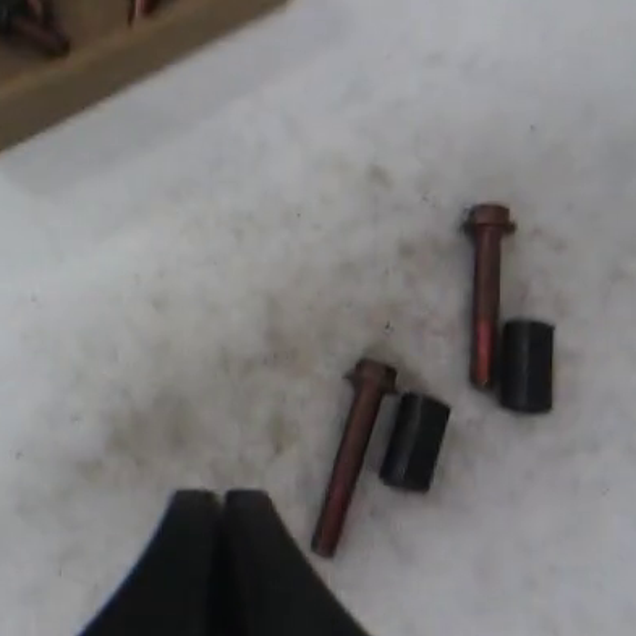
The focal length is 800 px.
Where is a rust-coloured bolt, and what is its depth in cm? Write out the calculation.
Position in the image: (373, 379)
Opposite edges: (310, 545), (378, 363)
Size in the image = sqrt((378 - 310)^2 + (545 - 363)^2) = 194 px
Real size: about 7.1 cm
Distance = focal length * real size / size in the image = 800 * 7.1 / 194 = 29.3 cm
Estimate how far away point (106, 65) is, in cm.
30.4
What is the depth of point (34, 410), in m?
0.296
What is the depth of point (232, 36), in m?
0.345
